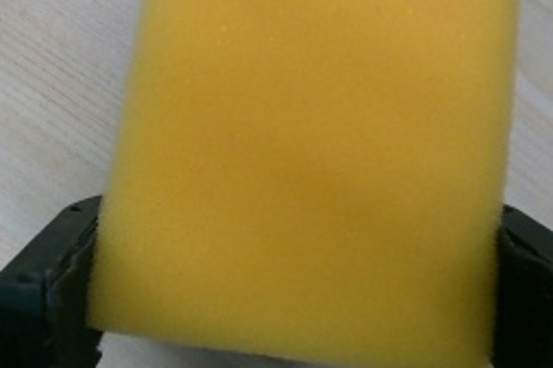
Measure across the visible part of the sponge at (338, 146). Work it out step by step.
Actual size: about 6.7 cm
Opposite edges: (120, 129), (504, 160)
Apparent size = sqrt((504 - 120)^2 + (160 - 129)^2) = 385 px
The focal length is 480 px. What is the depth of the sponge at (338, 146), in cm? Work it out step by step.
Distance = focal length * actual size / apparent size = 480 * 6.7 / 385 = 8.4 cm
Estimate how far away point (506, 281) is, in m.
0.08
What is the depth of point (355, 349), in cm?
7.7
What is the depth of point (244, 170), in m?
0.08
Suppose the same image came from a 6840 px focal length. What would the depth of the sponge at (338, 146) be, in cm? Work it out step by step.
Distance = focal length * actual size / apparent size = 6840 * 6.7 / 385 = 119.0 cm
